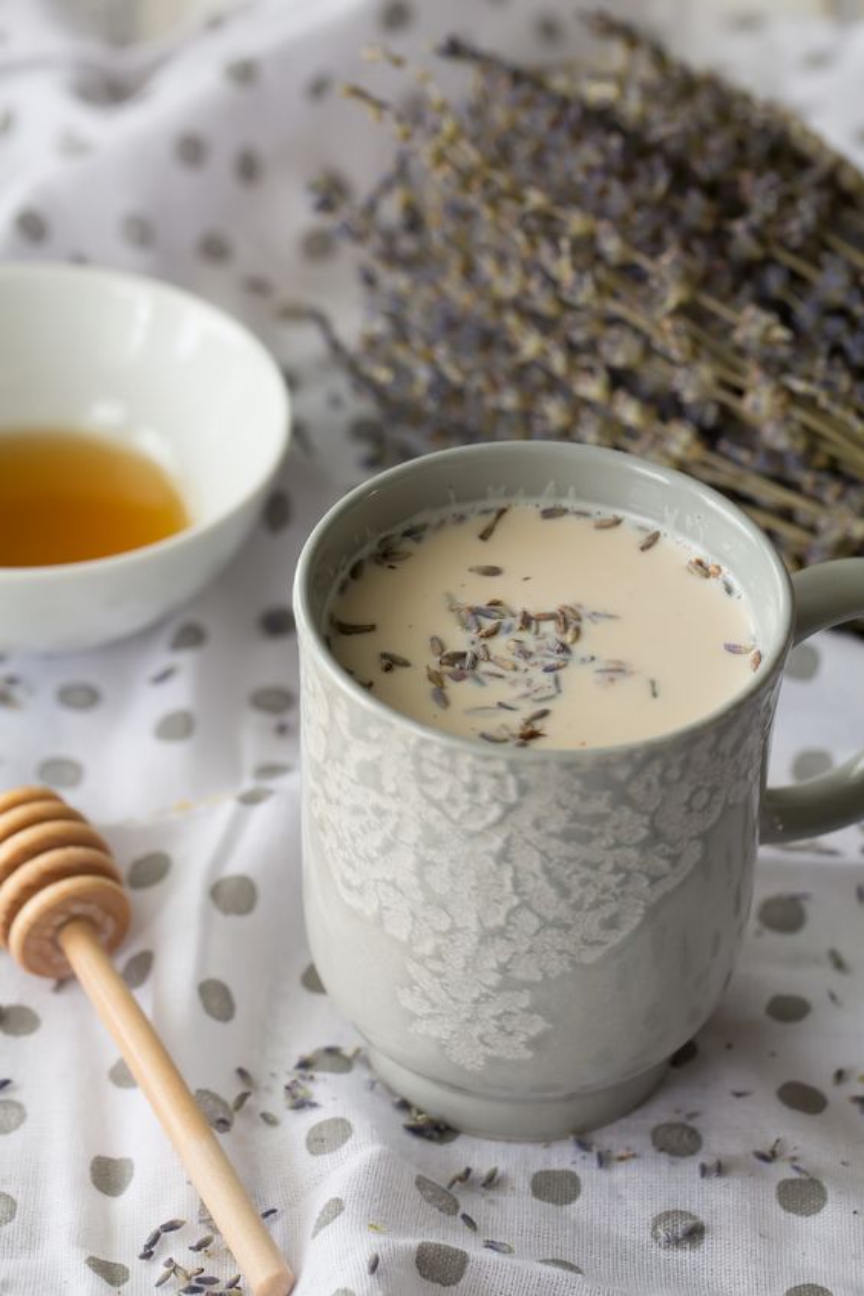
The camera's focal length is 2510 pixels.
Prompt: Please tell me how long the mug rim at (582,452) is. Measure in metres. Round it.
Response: Roughly 0.08 m at its longest.

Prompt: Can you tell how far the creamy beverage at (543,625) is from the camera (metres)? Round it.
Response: Estimated at 0.44 m.

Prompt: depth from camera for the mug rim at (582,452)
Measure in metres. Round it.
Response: Close to 0.46 m.

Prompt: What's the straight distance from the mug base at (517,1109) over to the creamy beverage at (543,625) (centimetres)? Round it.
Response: Close to 10 cm.

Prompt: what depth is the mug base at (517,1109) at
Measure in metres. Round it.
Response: It's about 0.47 m away.

